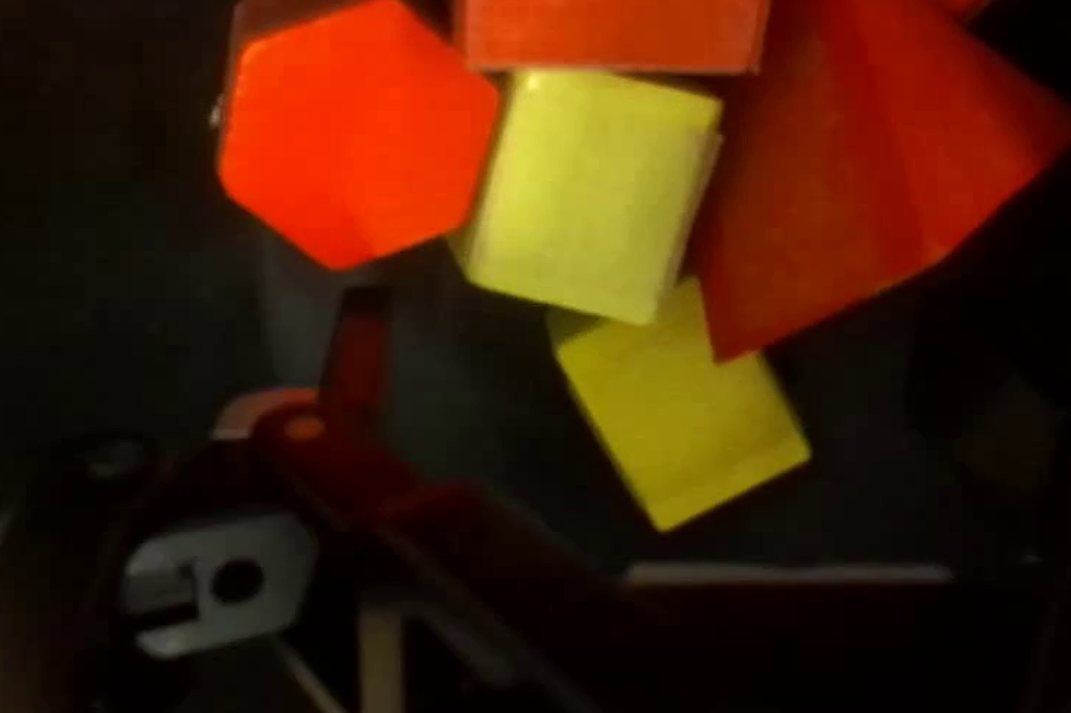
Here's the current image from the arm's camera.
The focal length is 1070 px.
width of the pale yellow block near column 592, row 196? [centimeters]
3.0 cm
What's the z-distance of the orange-red hexagonal block near column 357, row 130 from the camera? [centimeters]
14.1 cm
